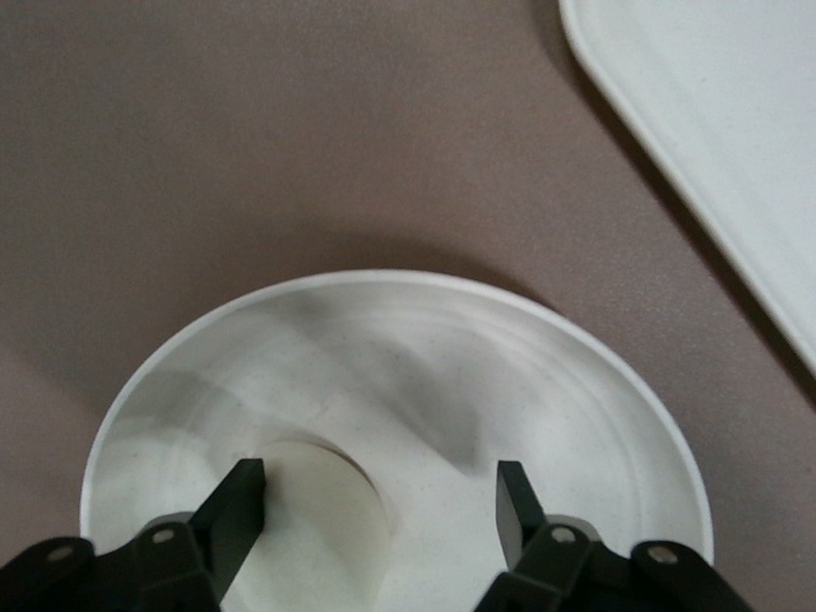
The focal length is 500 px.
which way does the plate near (409, 383) need to move to get to the tray near (714, 128)? left or right?
right

in the photo, does the tray near (714, 128) have to go down or up to get to the plate near (409, 383)?
down

